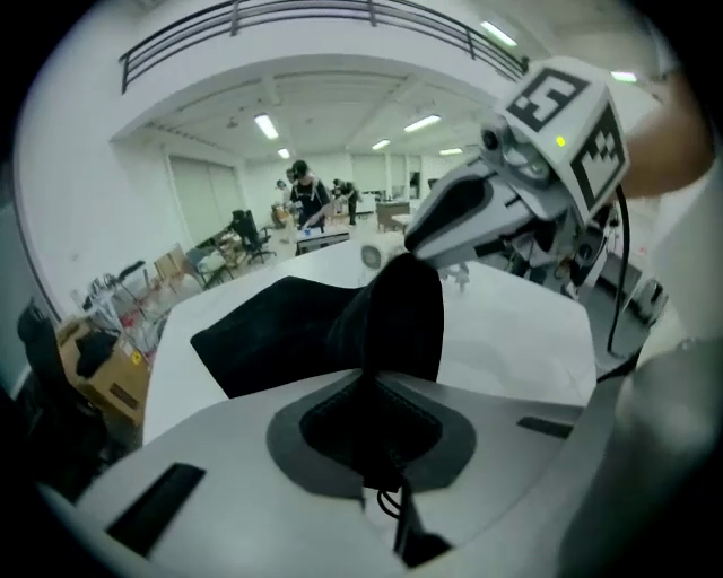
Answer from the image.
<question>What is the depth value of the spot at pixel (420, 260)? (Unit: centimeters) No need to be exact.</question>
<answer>15</answer>
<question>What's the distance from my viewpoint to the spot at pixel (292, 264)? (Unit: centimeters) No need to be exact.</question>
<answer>46</answer>
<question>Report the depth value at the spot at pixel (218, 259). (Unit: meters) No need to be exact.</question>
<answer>2.29</answer>
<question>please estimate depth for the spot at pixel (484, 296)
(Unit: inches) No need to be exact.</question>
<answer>12</answer>
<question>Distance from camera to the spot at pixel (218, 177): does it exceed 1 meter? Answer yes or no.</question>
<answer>Yes</answer>
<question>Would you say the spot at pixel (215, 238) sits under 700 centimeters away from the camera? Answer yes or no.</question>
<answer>Yes</answer>
